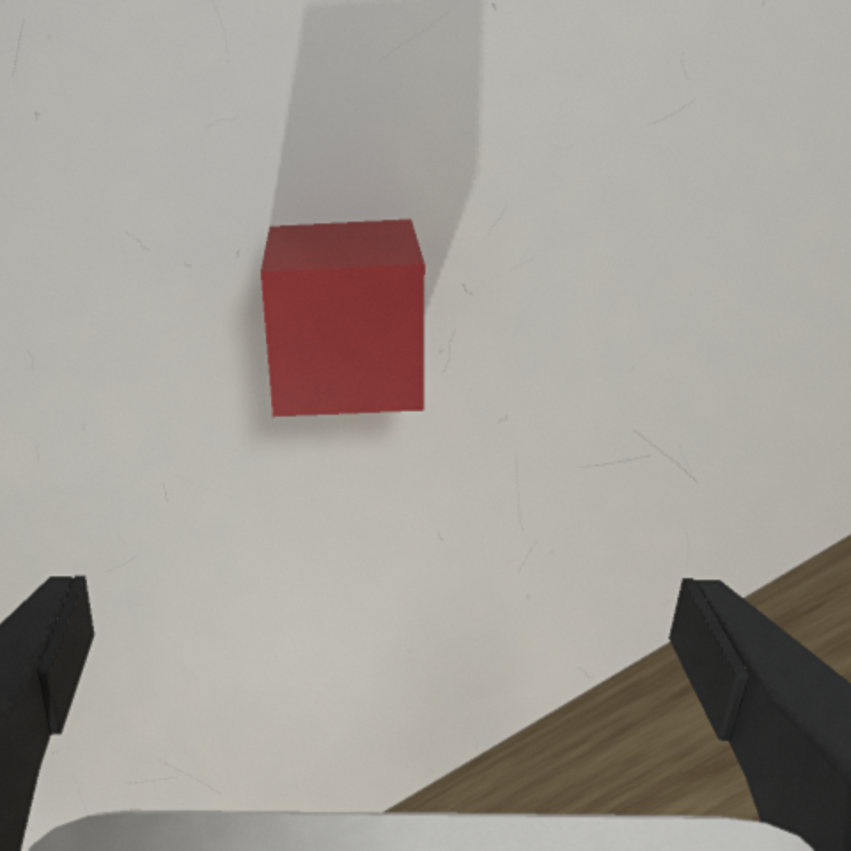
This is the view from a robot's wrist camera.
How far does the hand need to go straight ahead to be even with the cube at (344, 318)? Approximately 4.5 inches.
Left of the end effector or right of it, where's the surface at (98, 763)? Left.
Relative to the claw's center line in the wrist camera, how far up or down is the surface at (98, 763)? Down: 8.9 inches.
